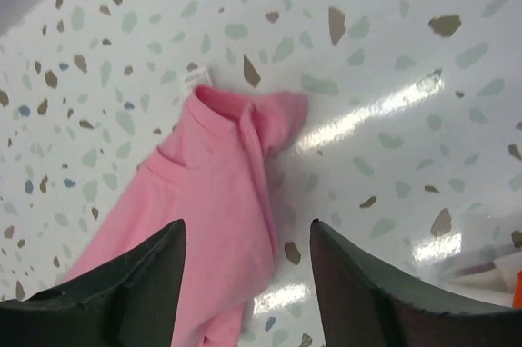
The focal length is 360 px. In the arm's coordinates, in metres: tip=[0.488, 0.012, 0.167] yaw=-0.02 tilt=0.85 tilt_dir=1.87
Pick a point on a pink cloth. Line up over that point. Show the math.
Pink cloth: at (203, 177)
Where the gripper would land: (309, 193)
Offset right in the picture ~ -0.084 m
Offset up in the picture ~ 0.012 m
Picture right, in the arm's axes = (cos(yaw), sin(yaw)) = (cos(-0.02), sin(-0.02)) = (1.000, -0.020)
Picture up, in the arm's axes = (-sin(yaw), cos(yaw)) = (0.020, 1.000)
Move = offset right * picture right + offset up * picture up = -0.084 * (1.000, -0.020) + 0.012 * (0.020, 1.000) = (-0.084, 0.014) m
Goal = tip + move = (0.488, 0.012) + (-0.084, 0.014) = (0.404, 0.026) m
Length of the move = sqrt((-0.084)**2 + 0.014**2) = 0.085 m
Lined up to begin with (within 0.02 m)? 0.085 >= 0.02, so no
